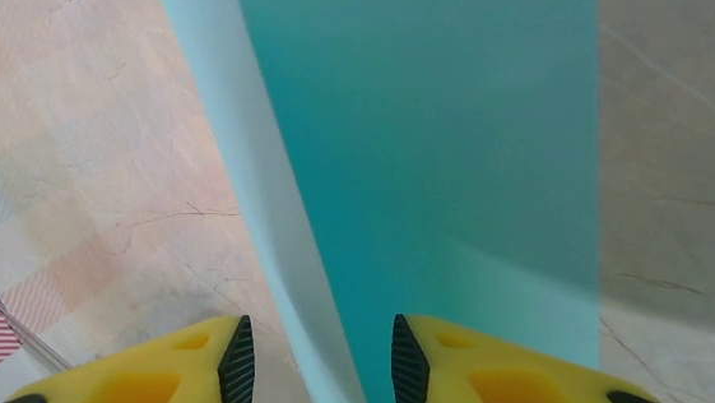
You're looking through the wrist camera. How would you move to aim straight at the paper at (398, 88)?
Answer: 0.6 inches right and 1.6 inches up to line up with the paper at (398, 88).
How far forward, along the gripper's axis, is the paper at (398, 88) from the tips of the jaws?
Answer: About 0.9 inches along the axis.
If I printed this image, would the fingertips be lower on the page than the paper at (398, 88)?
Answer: Yes.
